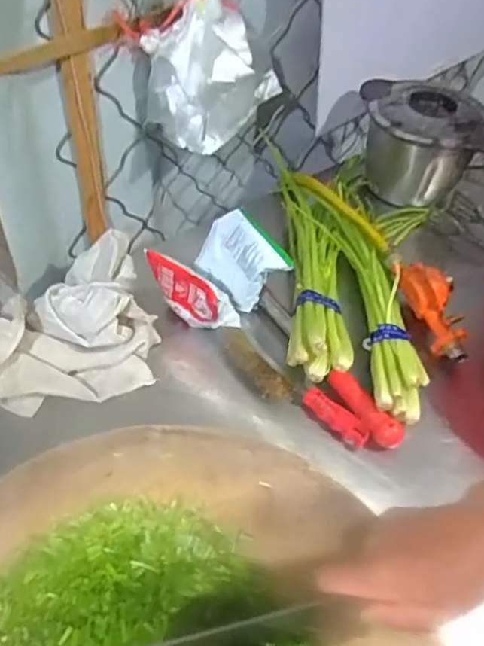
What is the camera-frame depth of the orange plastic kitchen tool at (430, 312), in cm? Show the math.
Opposite edges: (419, 262), (444, 357)
True size across the line of sight ≈ 13.0 cm
Size in pixels = sqrt((444 - 419)^2 + (357 - 262)^2) = 98 px
Focal length ≈ 590 px
Distance from the camera = focal length * true size / size in pixels = 590 * 13.0 / 98 = 78.3 cm
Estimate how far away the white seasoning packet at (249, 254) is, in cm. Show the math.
Opposite edges: (226, 212), (287, 271)
True size across the line of sight ≈ 11.2 cm
Size in pixels = sqrt((287 - 226)^2 + (271 - 212)^2) = 85 px
Distance from the camera = focal length * true size / size in pixels = 590 * 11.2 / 85 = 77.7 cm
